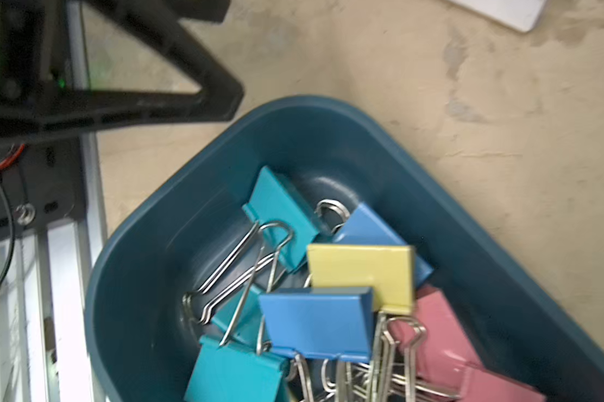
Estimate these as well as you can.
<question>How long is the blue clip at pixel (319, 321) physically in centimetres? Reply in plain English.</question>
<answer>In real life, the blue clip at pixel (319, 321) is about 5.1 cm long.</answer>
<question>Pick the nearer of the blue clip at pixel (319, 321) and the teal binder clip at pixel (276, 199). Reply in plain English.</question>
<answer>When the blue clip at pixel (319, 321) and the teal binder clip at pixel (276, 199) are compared by distance to the camera, the closer is the blue clip.</answer>
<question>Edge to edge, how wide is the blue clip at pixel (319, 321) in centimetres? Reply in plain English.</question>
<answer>Edge to edge, the blue clip at pixel (319, 321) spans 3.4 cm.</answer>
